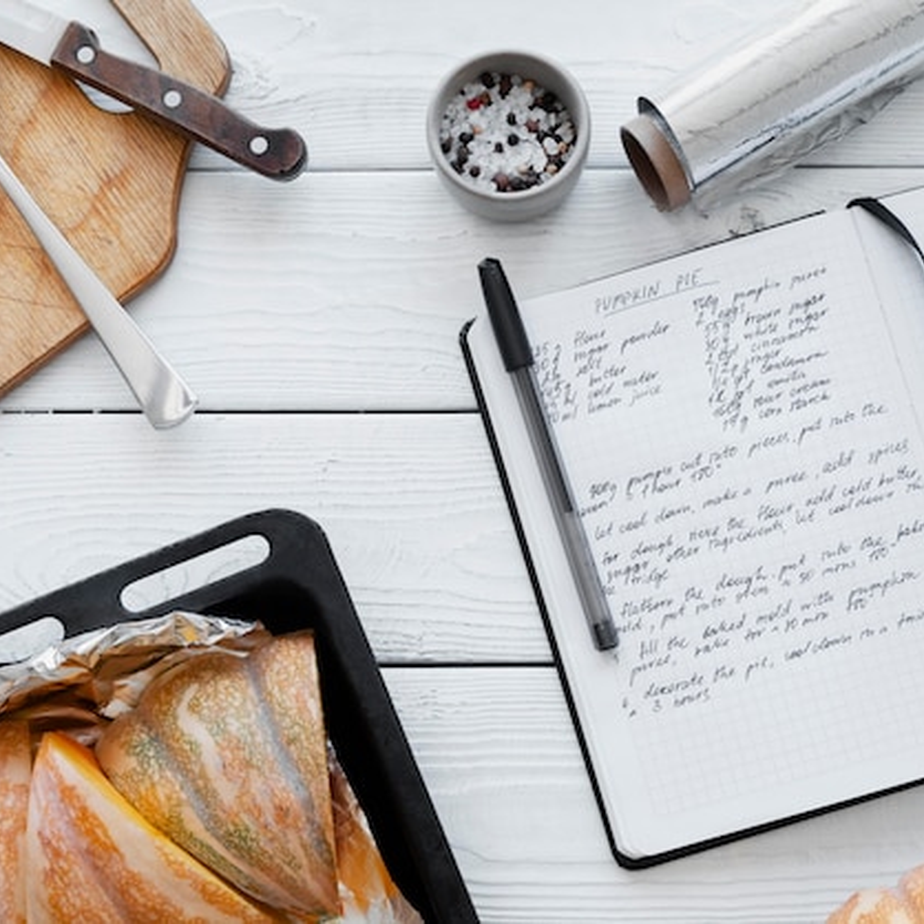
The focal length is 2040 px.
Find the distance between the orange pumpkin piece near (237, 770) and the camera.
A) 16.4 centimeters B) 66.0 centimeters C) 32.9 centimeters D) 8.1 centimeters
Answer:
B
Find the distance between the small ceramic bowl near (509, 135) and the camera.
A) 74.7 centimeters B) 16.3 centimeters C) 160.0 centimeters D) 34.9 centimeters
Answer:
A
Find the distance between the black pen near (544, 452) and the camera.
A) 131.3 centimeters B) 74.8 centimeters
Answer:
B
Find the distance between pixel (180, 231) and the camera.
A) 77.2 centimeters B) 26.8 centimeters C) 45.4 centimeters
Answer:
A
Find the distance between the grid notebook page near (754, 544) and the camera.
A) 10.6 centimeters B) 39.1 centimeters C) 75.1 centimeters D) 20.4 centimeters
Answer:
C
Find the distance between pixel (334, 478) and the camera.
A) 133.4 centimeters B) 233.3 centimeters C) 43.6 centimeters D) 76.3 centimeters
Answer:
D
